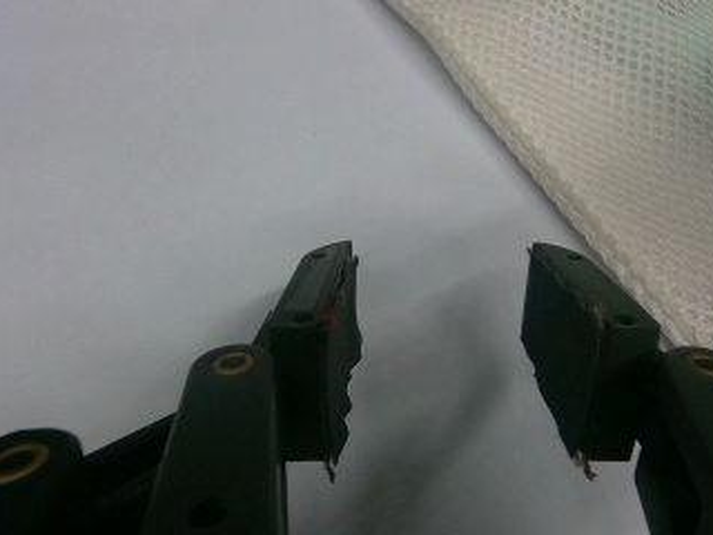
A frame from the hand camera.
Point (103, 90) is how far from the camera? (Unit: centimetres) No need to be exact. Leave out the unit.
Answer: 16
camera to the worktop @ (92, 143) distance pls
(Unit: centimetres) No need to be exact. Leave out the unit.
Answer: 15
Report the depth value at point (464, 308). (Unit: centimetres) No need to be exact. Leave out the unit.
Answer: 12
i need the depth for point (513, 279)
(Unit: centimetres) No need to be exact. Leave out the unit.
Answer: 13
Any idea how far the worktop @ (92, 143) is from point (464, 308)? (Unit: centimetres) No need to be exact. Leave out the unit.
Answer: 12
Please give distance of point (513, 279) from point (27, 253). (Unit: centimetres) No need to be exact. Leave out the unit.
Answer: 13
